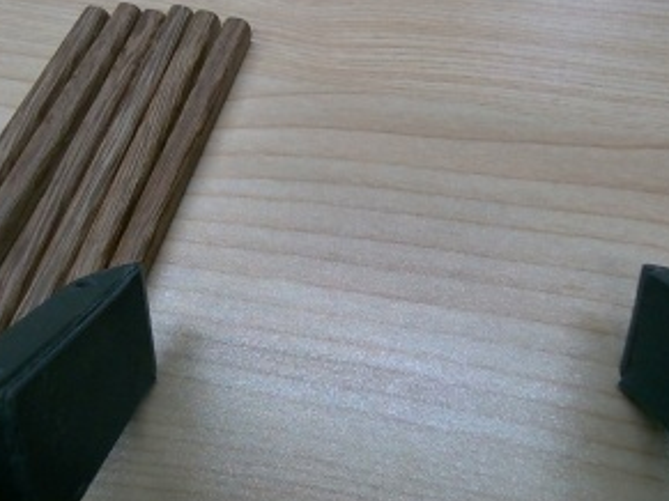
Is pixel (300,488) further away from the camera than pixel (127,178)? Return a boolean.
False
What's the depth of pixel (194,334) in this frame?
102 mm
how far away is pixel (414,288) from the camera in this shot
106 mm
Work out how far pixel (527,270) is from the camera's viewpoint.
107 mm
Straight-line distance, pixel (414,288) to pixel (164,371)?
54 mm
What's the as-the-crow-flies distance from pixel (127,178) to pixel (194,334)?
39 mm
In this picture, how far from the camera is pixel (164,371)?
99 mm
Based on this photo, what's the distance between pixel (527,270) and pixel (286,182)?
58 mm
